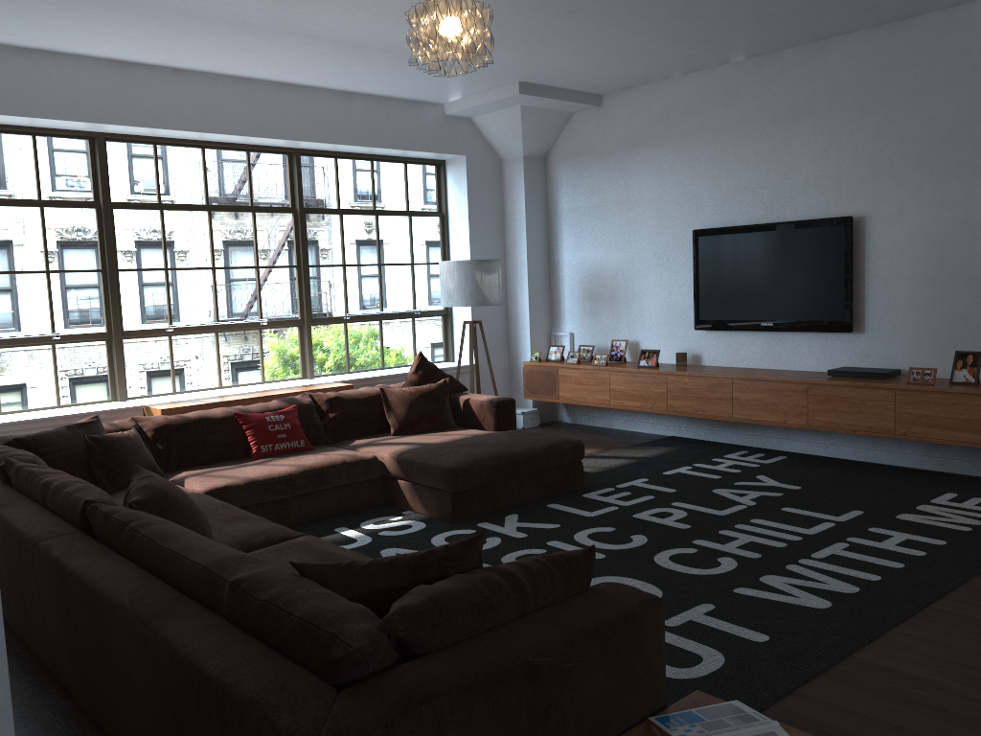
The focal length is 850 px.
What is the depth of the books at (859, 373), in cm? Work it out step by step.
Edge pixels: (827, 371), (900, 374)
True span: about 50.5 cm
Span in pixels = sqrt((900 - 827)^2 + (374 - 371)^2) = 73 px
Depth = focal length * true span / span in pixels = 850 * 50.5 / 73 = 588.0 cm
